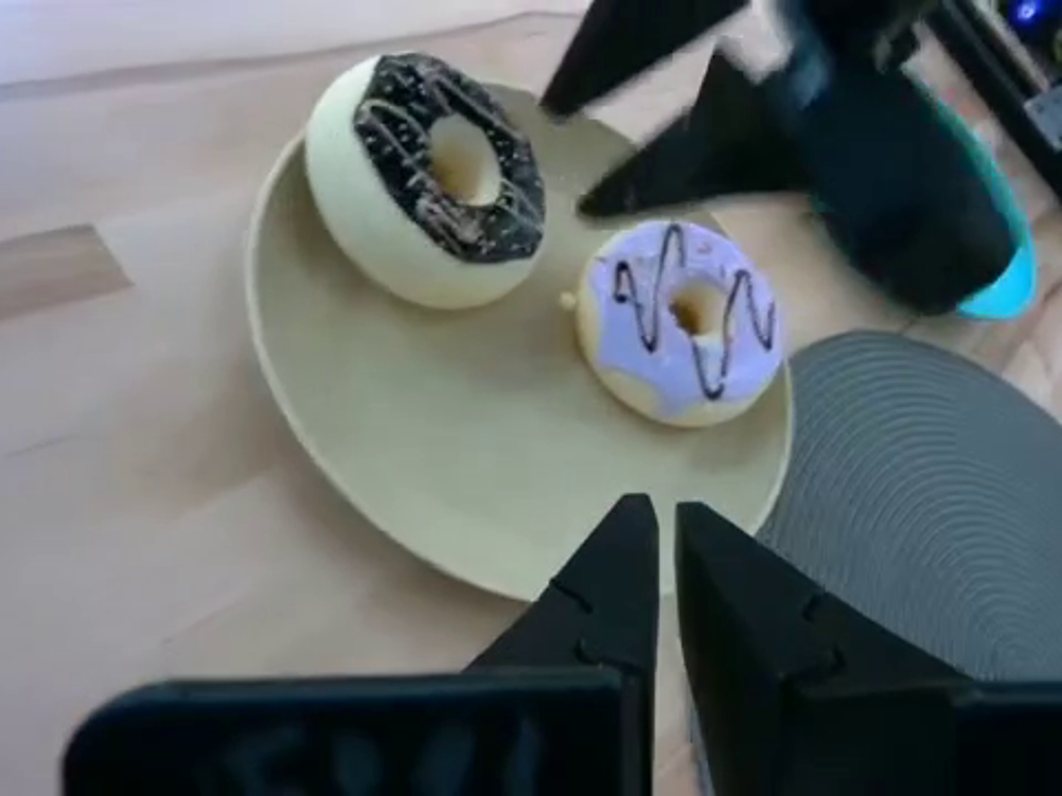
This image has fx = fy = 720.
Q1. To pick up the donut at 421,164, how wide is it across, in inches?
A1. 3.0in

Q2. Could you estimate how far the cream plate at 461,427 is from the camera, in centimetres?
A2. 22.2cm

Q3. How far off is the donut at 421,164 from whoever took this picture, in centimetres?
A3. 20.8cm

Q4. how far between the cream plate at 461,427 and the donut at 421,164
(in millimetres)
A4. 79mm

